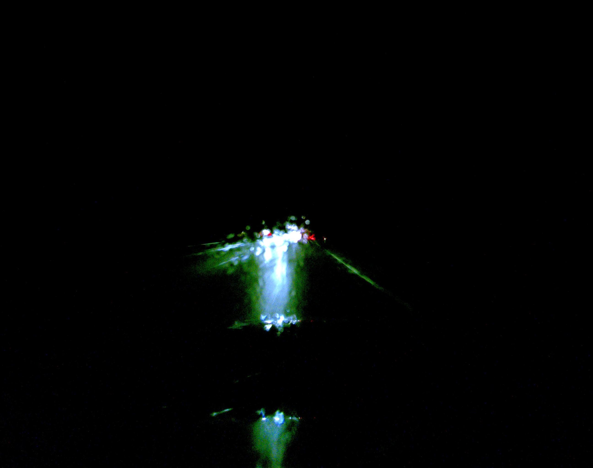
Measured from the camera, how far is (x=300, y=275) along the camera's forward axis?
25.2ft

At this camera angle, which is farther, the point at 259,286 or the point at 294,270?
the point at 294,270

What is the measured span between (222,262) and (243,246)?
520 inches

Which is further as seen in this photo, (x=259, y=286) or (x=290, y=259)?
(x=290, y=259)

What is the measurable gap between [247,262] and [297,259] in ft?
8.43

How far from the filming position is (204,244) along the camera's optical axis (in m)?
17.3

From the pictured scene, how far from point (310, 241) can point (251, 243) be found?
7.55m

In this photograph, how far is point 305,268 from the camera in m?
9.06

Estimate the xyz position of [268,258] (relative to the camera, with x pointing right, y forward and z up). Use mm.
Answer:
(-1842, 12654, -1473)

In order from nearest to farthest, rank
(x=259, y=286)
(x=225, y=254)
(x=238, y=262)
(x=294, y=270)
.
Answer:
(x=259, y=286)
(x=294, y=270)
(x=238, y=262)
(x=225, y=254)

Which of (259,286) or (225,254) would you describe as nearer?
(259,286)

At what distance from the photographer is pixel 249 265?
399 inches

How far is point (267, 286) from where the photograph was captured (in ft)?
21.0

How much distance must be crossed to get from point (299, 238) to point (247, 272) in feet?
67.0

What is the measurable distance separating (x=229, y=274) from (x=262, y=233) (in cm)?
3925

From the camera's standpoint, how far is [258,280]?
22.9 feet

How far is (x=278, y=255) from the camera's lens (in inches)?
546

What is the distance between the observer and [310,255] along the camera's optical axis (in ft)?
46.4

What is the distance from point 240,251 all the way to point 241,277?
12688mm

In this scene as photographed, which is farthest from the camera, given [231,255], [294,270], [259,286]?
[231,255]

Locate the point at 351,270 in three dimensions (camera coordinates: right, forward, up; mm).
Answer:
(1966, 8651, -1474)

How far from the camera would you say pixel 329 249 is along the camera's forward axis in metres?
17.2

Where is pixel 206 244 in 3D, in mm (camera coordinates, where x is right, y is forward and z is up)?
(-7448, 17628, -939)
